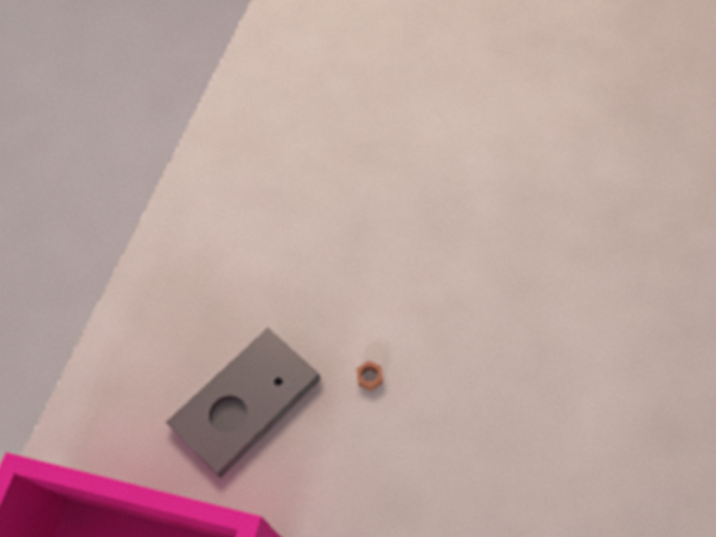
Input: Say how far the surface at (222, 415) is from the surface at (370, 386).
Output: About 76 mm
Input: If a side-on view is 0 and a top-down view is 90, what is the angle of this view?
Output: About 61°
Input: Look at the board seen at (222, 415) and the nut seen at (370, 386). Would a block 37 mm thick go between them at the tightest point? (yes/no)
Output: No
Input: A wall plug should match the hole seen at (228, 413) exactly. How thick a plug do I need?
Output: About 19 mm
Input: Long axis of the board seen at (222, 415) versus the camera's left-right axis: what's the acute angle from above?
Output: About 46°
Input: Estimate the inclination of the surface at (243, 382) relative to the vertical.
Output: About 90°
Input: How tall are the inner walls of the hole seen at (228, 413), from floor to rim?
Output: About 5 mm
